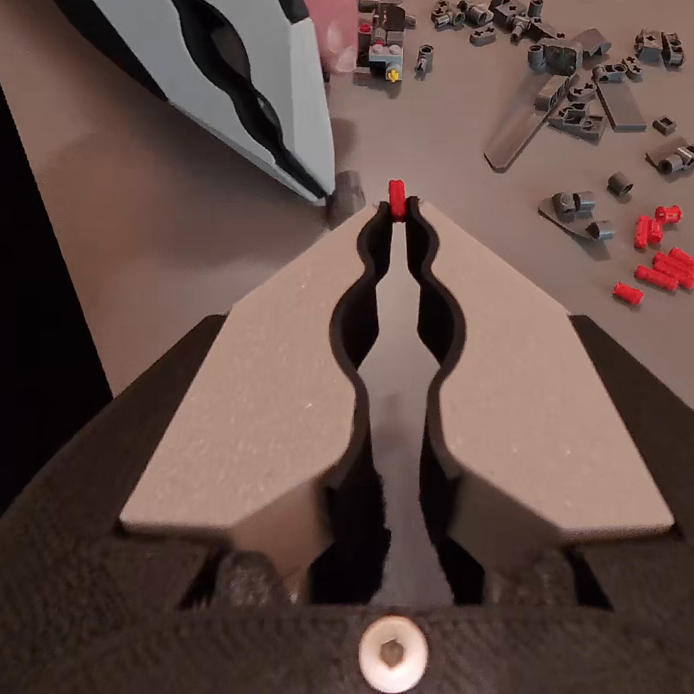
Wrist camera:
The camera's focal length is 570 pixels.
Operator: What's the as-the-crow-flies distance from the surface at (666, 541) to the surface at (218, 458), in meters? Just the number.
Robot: 0.053
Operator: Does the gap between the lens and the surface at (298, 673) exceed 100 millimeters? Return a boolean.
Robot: False
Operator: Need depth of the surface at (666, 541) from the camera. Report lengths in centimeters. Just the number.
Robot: 6.4
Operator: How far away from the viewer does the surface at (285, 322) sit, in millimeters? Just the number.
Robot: 94
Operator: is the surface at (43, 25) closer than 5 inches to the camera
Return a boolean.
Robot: False
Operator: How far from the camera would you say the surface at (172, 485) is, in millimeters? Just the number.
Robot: 73
